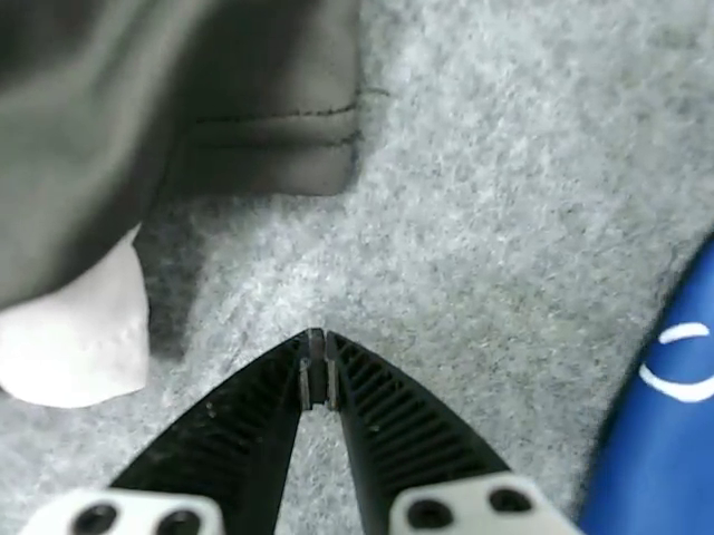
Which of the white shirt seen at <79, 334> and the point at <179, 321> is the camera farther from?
I'd go with the point at <179, 321>.
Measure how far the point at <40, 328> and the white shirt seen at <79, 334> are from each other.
That's roughly 0.3 inches.
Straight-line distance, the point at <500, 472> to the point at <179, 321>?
About 3.3 inches, straight-line.
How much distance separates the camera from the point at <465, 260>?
Roughly 4.9 inches.
